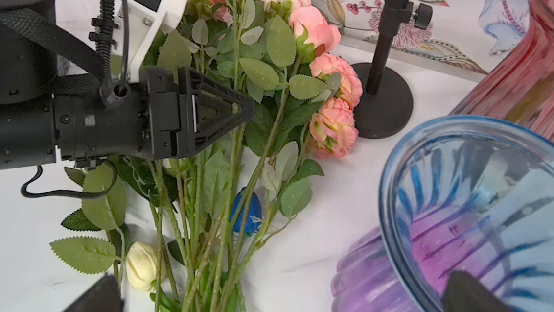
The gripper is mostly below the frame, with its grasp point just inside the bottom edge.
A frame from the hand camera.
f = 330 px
Query: Looking at the gripper, is the pink vase at (547, 82) off to its left or its right?
Result: right
Query: does the tool need to go right to center on the white bud at (143, 253)
Result: no
Query: how much further does the gripper need to advance to be level with the pink vase at (547, 82)
Result: ~17.1 cm
Query: how far are the fingertips from the black stand at (384, 108)?
Result: ~35.4 cm
